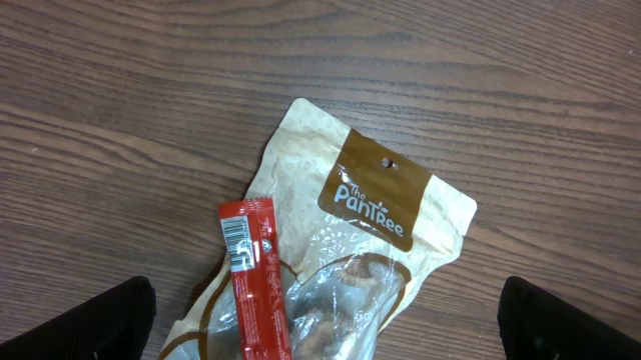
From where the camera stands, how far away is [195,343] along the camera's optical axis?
0.20 meters

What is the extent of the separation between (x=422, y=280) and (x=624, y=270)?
0.18 meters

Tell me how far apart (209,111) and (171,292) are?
124 millimetres

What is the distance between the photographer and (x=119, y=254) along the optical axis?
21.2 cm

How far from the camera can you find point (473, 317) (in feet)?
0.82

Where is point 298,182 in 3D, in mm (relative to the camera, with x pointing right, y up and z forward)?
(-14, -1, 204)

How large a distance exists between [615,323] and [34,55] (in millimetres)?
471

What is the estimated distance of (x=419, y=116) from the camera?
0.781ft

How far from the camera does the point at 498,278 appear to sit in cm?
25.2

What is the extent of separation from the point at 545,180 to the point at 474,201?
6.4 centimetres

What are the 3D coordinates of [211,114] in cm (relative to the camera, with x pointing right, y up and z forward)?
(-7.4, 4.5, 21.7)

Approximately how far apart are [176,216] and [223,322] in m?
0.07

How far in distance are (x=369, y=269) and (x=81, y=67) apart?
224 millimetres

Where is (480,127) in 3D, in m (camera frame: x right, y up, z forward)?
(0.120, 0.040, 0.245)

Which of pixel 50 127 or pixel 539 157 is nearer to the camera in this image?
pixel 50 127

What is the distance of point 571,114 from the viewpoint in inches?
10.06

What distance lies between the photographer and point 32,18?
20.0 centimetres

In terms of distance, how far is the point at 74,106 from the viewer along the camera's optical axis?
205 mm

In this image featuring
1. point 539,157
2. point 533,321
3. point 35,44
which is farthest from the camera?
point 539,157

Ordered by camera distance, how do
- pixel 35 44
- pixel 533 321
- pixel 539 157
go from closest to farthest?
1. pixel 533 321
2. pixel 35 44
3. pixel 539 157

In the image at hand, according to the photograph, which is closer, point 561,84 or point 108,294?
point 108,294

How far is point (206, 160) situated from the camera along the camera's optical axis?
0.715 ft

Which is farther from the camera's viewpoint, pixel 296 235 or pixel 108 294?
pixel 296 235
